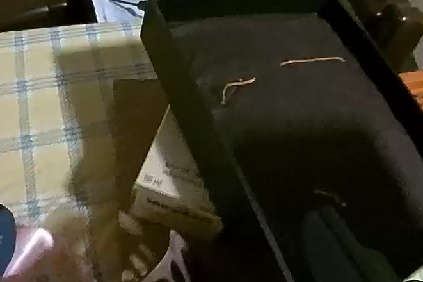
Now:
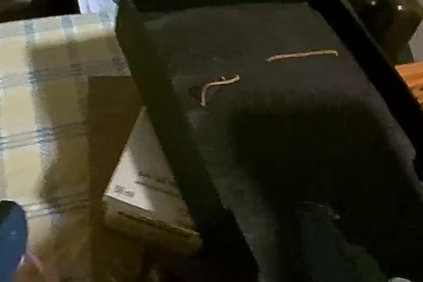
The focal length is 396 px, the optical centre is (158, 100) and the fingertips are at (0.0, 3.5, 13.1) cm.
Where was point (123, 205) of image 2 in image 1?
[151, 192]
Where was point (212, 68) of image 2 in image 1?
[231, 71]
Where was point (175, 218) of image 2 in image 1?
[199, 204]
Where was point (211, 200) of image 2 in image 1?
[234, 188]
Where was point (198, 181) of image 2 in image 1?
[221, 170]
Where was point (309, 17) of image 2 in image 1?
[317, 27]
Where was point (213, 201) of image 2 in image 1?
[235, 189]
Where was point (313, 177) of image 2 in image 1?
[323, 172]
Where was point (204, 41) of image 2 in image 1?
[223, 46]
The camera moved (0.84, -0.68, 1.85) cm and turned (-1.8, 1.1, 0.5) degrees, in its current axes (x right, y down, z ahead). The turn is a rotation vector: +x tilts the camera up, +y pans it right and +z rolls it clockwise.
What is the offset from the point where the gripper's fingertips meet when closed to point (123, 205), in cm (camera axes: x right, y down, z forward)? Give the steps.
In image 1: (151, 192)
Lens distortion: small
Without the rotation = (151, 192) rotated by (1.8, -1.1, -0.5) degrees = (144, 179)
Parallax in y = 179 − 205 = -26 px
Pixels from centre = 179 − 100 = 79 px
Depth = (focal length × move down − pixels from centre × move ahead) ÷ parallax = (396 × (-0.68) − 79 × 1.85) ÷ (-26) = (-269.28 − 146.15) ÷ (-26) = -415.43 ÷ (-26) = 16.0 cm
Right of the camera = (x − centre x) × depth ÷ focal length = (123 − 158) × 16.0 ÷ 396 = -1.4 cm
Down from the camera = (y − centre y) × depth ÷ focal length = (205 − 100) × 16.0 ÷ 396 = 4.2 cm
From the fingertips = (right, down, depth) − fingertips = (-1.4, 4.2, 16.0) − (0.0, 3.5, 13.1) = (-1.4, 0.7, 2.9) cm
Between the fingers? no
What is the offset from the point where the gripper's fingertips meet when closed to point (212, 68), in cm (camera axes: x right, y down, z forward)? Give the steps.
In image 1: (231, 71)
Lens distortion: small
Without the rotation = (231, 71) rotated by (1.8, -1.1, -0.5) degrees = (223, 58)
Parallax in x = 223 − 212 = 11 px
Pixels from centre = 223 − 158 = 65 px
Depth = (focal length × move right − pixels from centre × move ahead) ÷ parallax = (396 × 0.84 − 65 × 1.85) ÷ 11 = (332.64 − 120.25) ÷ 11 = 212.39 ÷ 11 = 19.3 cm
Right of the camera = (x − centre x) × depth ÷ focal length = (212 − 158) × 19.3 ÷ 396 = 2.6 cm
Down from the camera = (y − centre y) × depth ÷ focal length = (68 − 100) × 19.3 ÷ 396 = -1.6 cm
From the fingertips = (right, down, depth) − fingertips = (2.6, -1.6, 19.3) − (0.0, 3.5, 13.1) = (2.6, -5.1, 6.2) cm
Between the fingers? no
